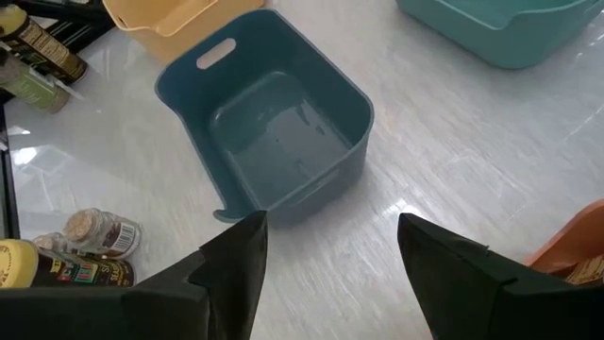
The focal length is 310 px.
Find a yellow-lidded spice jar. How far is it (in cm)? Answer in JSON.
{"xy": [34, 267], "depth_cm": 22.0}
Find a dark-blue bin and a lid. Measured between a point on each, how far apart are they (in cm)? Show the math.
Dark-blue bin: at (276, 113), depth ≈ 34.2 cm
Lid: at (17, 250), depth ≈ 21.8 cm
Offset across the image ≈ 21.2 cm
Depth offset = 34.2 - 21.8 = 12.4 cm
Straight-line distance = √(offset across the image² + depth offset²) = √(21.2² + 12.4²) = 24.6 cm
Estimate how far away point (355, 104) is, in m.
0.247
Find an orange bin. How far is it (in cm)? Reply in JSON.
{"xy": [181, 29], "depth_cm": 37.9}
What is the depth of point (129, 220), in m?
0.324
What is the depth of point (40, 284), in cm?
22.2
